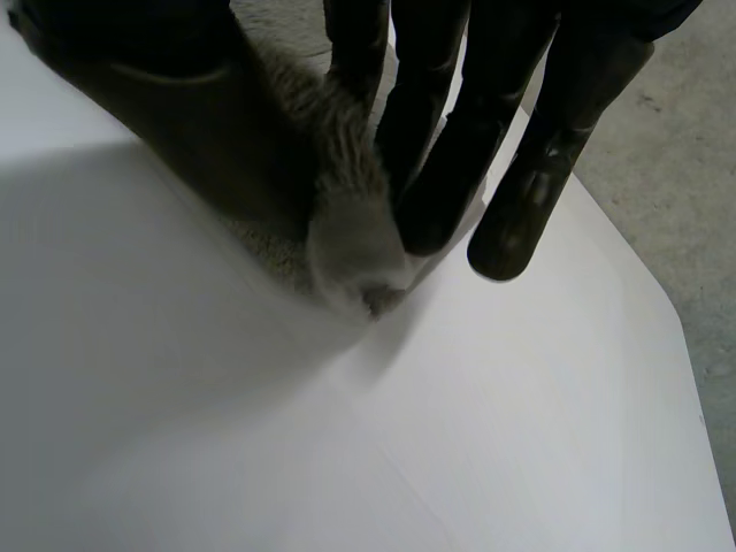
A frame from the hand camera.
**Question:** Along the viewing direction, how far away is the surface at 668,156? In centimeters, please.
**Answer:** 52.2 cm.

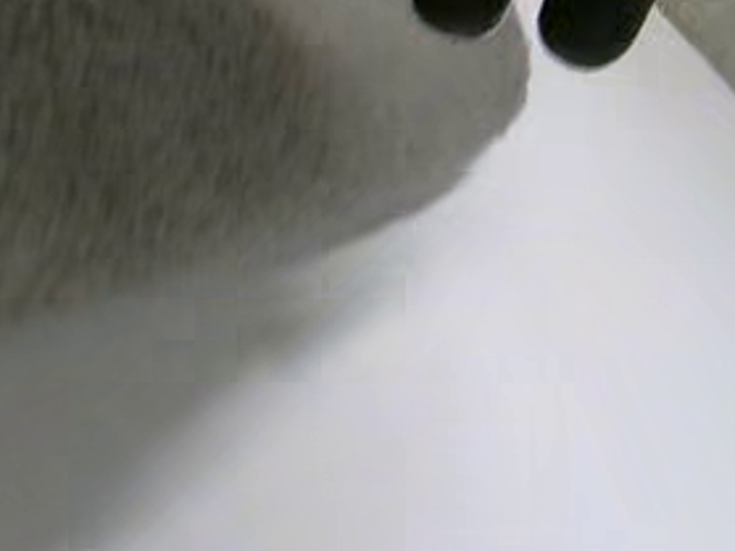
**Question:** Along the viewing direction, how far away is the surface at 183,399? In centimeters, please.
**Answer:** 17.7 cm.

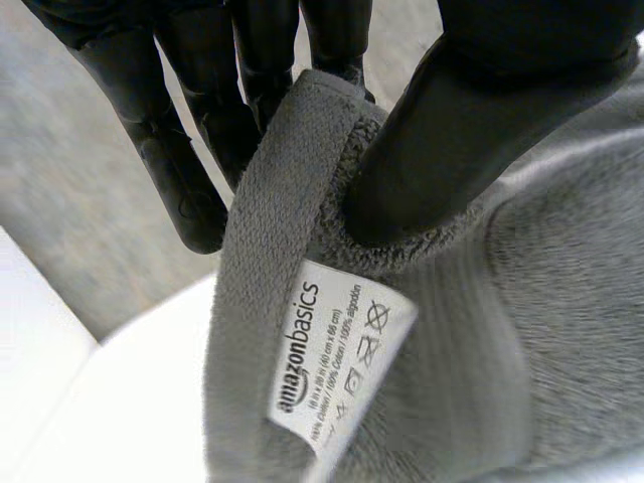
**Question:** Along the viewing direction, how far away is the surface at 48,182? In centimeters, please.
**Answer:** 53.9 cm.

